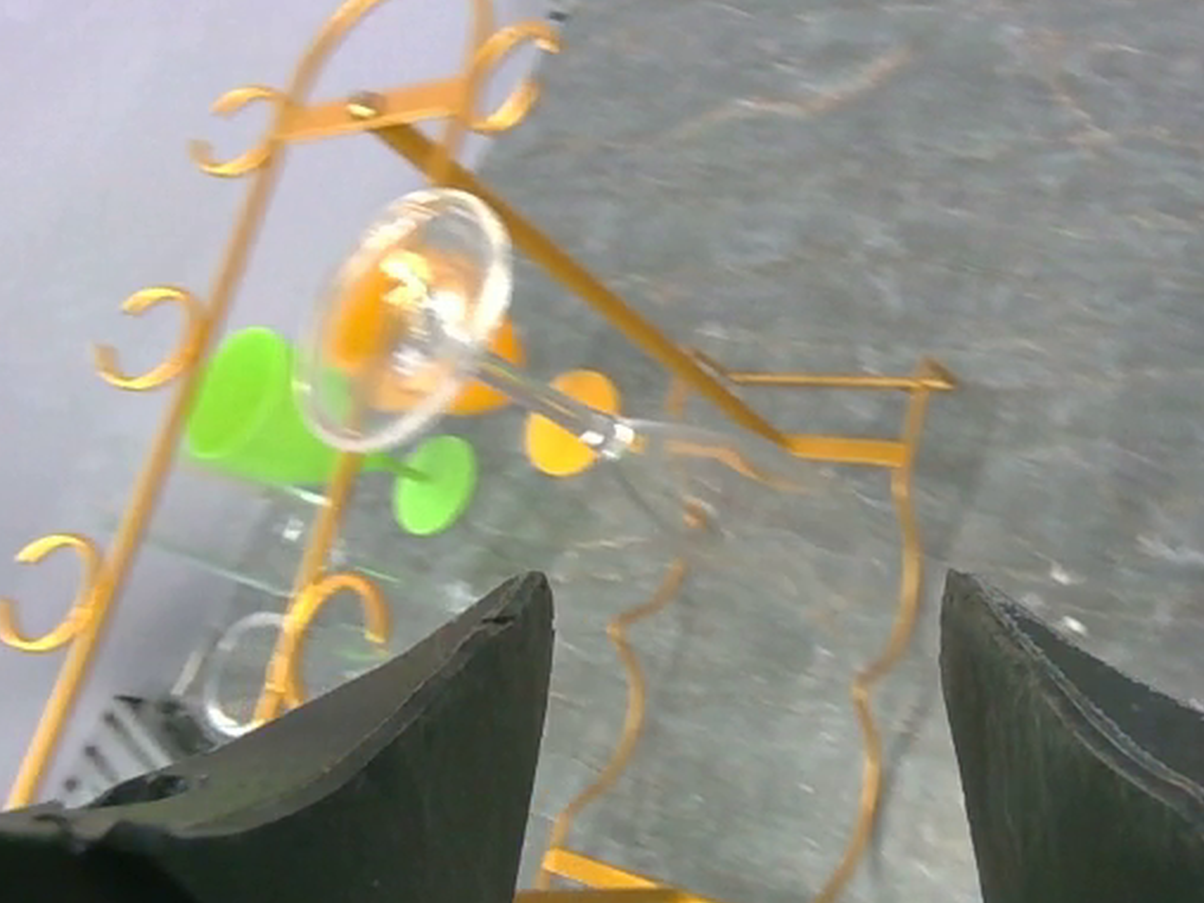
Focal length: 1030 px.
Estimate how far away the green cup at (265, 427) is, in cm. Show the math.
Physical size ≈ 8.1 cm
Opposite edges: (249, 478), (293, 346)
Size in pixels = sqrt((293 - 249)^2 + (478 - 346)^2) = 139 px
Distance from the camera = focal length * physical size / size in pixels = 1030 * 8.1 / 139 = 60.0 cm
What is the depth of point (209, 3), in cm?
72.3
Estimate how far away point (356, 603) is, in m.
0.732
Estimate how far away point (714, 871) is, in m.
0.526
